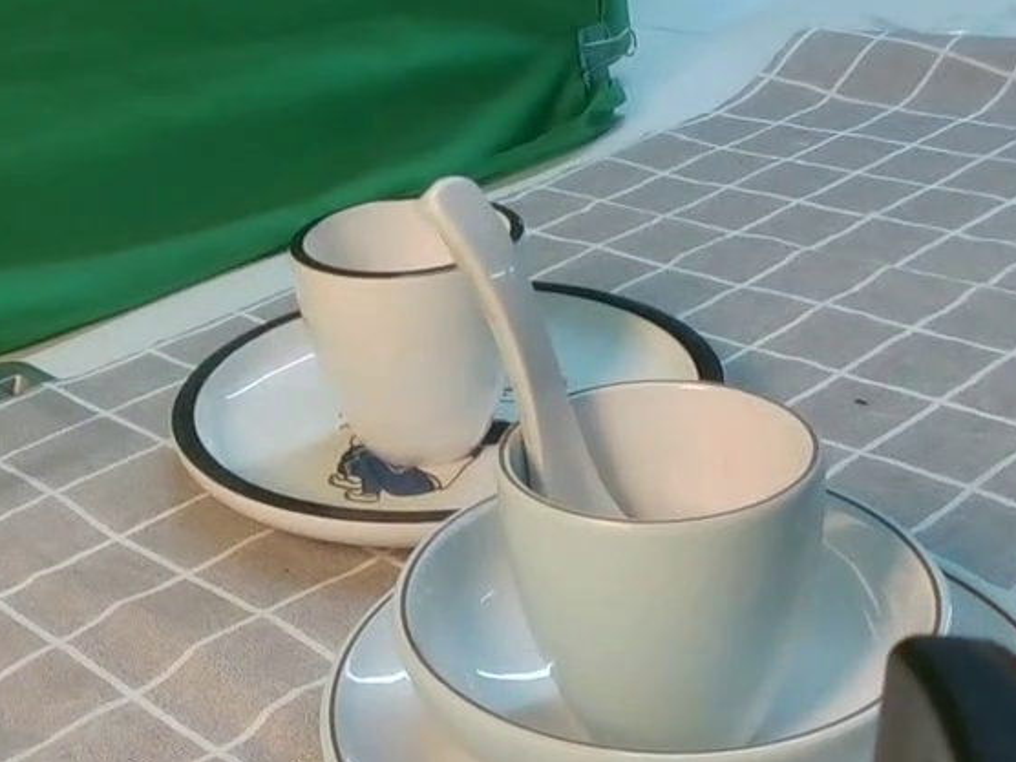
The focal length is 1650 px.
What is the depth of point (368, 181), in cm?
80.5
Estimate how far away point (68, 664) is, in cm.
47.5
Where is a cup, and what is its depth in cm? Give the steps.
Position in the image: (658, 594)
Opposite edges: (512, 567), (814, 567)
Size in the image = 814 - 512 = 302 px
True size: about 6.5 cm
Distance = focal length * true size / size in the image = 1650 * 6.5 / 302 = 35.5 cm
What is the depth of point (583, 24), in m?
0.895
